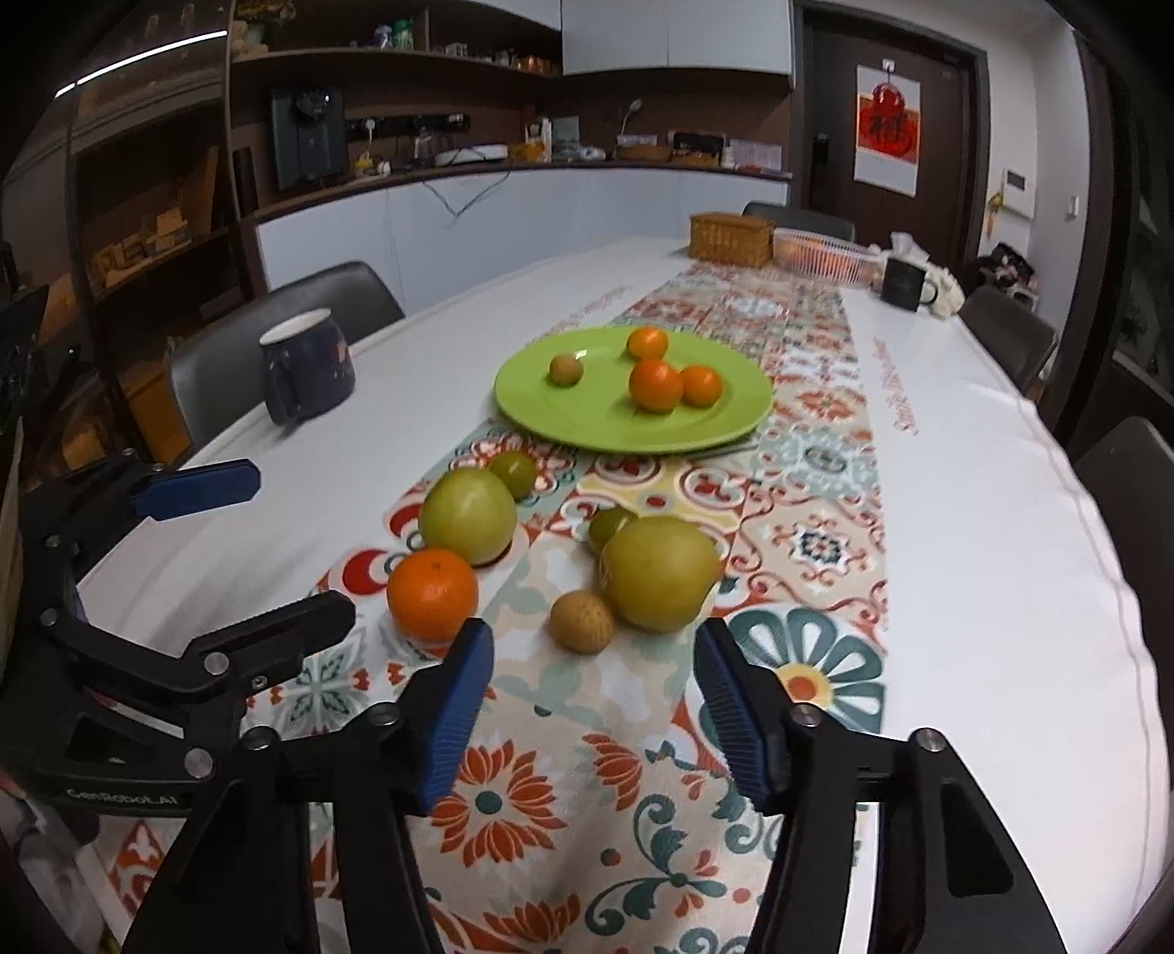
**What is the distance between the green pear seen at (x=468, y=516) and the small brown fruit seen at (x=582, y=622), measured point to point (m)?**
~0.071 m

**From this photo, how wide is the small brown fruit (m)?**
~0.027 m

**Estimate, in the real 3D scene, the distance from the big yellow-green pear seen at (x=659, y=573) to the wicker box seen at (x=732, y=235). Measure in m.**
~0.847 m

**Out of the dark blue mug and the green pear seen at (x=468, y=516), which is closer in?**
The green pear

